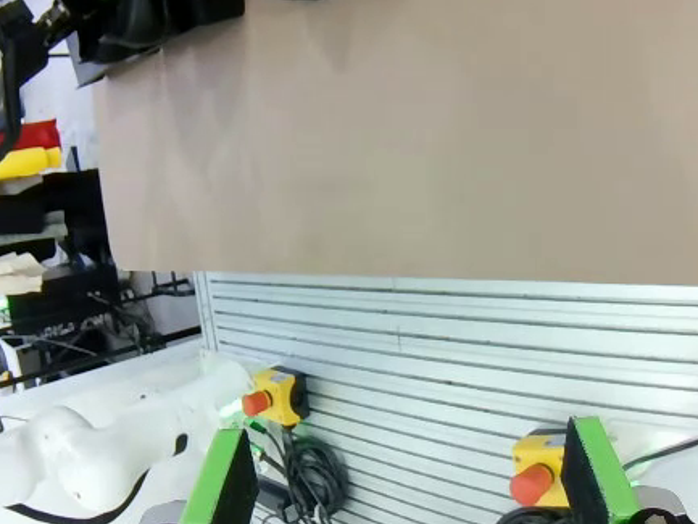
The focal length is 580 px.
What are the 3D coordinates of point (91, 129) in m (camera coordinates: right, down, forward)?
(-1.590, -0.804, 3.303)

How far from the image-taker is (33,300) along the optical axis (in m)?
2.764

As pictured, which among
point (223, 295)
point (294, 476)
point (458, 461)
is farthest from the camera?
point (223, 295)

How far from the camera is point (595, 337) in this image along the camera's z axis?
0.588 m

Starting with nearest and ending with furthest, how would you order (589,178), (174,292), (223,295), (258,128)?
(589,178) → (258,128) → (223,295) → (174,292)

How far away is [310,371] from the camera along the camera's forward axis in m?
0.943

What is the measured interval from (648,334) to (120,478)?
772mm

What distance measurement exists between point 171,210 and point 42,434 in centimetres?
40.8

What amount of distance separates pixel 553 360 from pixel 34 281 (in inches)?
72.17

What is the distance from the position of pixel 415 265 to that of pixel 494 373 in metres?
0.209

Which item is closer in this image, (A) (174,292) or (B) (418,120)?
(B) (418,120)

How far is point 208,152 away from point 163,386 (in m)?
0.695

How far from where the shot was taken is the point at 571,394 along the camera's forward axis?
24.40 inches

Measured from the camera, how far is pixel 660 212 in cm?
39.5

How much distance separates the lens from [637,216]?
408 millimetres

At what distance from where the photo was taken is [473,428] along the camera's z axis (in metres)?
0.729

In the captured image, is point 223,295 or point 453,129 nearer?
point 453,129

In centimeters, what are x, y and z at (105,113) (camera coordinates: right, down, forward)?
(-46.0, -27.6, 101.4)

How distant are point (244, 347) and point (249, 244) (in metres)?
0.367

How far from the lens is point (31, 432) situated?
2.600 ft

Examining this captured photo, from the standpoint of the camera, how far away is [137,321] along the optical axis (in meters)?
3.148

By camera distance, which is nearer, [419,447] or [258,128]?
[258,128]

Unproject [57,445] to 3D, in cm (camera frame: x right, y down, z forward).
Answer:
(-45.3, 27.7, 79.5)
